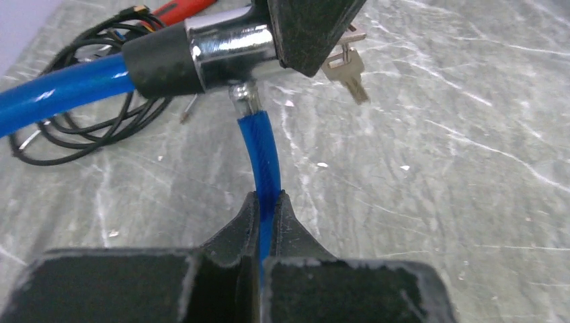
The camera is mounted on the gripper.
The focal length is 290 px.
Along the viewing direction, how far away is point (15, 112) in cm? 8.9 centimetres.
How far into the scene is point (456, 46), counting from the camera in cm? 28.8 centimetres.
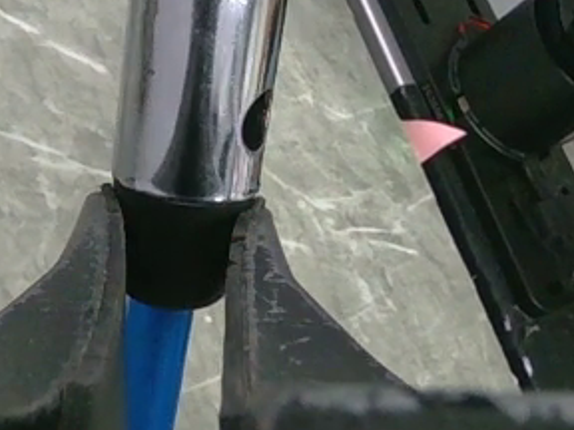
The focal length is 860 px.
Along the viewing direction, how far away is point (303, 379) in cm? 7.9 centimetres.
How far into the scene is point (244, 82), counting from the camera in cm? 13.2 centimetres.
